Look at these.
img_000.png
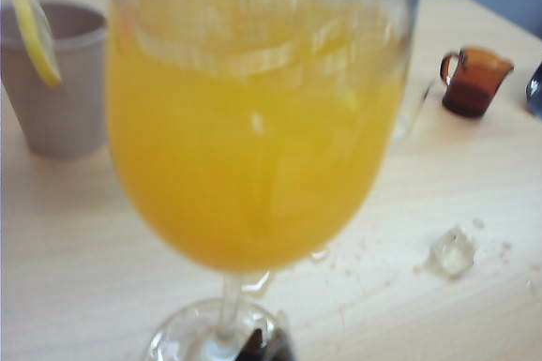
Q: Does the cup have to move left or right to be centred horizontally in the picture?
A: Left
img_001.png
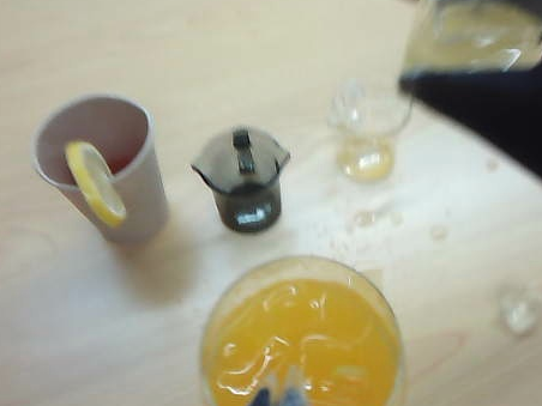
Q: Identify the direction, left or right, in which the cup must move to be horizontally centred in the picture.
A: Right
